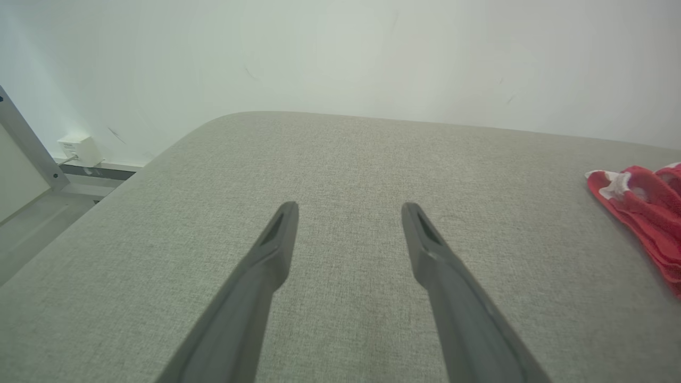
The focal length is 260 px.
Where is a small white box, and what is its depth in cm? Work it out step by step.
Position in the image: (76, 145)
Endpoints: (73, 135), (89, 166)
Apparent span = √((89 - 73)² + (166 - 135)²) = 35 px
True span ≈ 10.6 cm
Distance from the camera = focal length · true span / apparent span = 260 · 10.6 / 35 = 78.7 cm
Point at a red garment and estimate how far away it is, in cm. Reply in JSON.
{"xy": [620, 192], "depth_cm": 22.1}
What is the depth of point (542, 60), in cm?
49.0
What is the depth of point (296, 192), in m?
0.26
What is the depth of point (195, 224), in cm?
23.3
